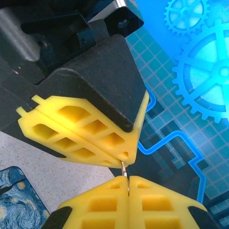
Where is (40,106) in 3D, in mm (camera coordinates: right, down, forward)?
(-27, -3, 71)

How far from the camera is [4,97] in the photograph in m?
0.075

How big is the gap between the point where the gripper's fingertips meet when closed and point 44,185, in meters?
0.424

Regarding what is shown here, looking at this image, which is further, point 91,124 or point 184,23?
point 184,23

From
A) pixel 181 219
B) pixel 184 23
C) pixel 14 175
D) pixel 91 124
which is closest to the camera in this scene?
pixel 181 219

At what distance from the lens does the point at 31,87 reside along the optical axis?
6.4 cm

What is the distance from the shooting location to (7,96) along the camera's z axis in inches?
2.90

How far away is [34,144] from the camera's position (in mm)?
96

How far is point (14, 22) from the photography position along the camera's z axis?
2.10 inches

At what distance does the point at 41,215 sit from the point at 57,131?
0.314 meters

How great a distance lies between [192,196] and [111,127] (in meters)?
0.611

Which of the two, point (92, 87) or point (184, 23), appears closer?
point (92, 87)

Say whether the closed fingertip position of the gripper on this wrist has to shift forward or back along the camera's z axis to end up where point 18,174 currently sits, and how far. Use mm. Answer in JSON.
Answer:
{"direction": "forward", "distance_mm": 255}

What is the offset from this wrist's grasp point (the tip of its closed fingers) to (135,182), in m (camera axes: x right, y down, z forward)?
(0.002, -0.005, -0.010)

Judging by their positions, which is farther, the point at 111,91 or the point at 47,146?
the point at 47,146

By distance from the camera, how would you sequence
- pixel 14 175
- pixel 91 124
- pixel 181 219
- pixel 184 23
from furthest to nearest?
pixel 184 23, pixel 14 175, pixel 91 124, pixel 181 219

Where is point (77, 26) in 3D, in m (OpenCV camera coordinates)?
(-0.016, -0.037, 0.079)

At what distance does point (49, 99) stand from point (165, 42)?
1.890 ft

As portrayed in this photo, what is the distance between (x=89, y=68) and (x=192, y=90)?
0.547 metres

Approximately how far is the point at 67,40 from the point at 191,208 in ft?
0.245

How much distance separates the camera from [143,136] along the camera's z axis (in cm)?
62.6

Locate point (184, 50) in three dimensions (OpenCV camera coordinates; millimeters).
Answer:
(211, -192, 550)

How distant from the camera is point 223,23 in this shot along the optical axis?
1.643ft

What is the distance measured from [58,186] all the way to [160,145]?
0.328 meters

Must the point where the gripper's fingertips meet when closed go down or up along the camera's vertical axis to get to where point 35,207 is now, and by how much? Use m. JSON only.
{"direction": "down", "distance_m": 0.126}

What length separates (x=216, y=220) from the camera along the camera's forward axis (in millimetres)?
552

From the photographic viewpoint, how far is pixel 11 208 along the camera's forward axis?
304 mm
